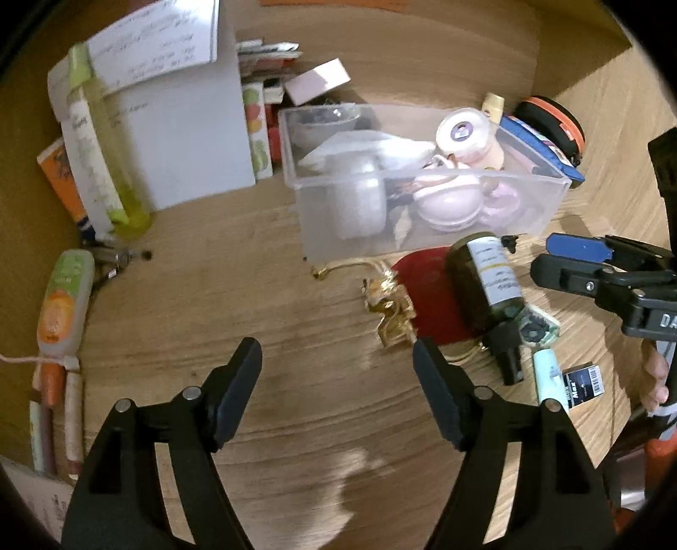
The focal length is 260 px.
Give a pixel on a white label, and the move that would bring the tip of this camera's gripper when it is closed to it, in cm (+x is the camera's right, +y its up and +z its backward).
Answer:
[487, 292], offset (8.2, 2.4, 0.4)

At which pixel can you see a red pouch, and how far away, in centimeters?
(423, 296), 15.1 centimeters

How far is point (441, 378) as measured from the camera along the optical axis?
0.081 m

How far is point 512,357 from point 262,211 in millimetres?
230

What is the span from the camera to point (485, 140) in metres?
0.206

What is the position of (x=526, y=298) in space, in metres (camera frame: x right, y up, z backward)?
(0.153, -0.020, -0.172)

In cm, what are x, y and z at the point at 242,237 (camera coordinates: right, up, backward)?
(-8.1, 3.0, -20.7)

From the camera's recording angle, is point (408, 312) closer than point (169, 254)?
Yes

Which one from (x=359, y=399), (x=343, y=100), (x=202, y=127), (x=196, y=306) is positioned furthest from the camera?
(x=343, y=100)

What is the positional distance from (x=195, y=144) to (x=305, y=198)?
16.2 cm

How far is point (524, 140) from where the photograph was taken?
1.011 ft

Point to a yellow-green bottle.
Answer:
(106, 169)

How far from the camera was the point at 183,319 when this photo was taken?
0.512ft

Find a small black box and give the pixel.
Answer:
(586, 383)

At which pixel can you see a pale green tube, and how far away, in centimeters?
(548, 381), 11.5 centimeters

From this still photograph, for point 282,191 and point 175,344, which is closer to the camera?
point 175,344

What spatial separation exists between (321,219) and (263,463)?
14.3cm

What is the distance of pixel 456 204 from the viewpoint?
169 millimetres

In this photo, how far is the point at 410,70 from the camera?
0.980 ft

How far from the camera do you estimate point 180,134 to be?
0.190 m

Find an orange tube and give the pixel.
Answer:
(64, 305)

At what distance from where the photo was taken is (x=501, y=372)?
135 mm

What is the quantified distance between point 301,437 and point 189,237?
0.625ft
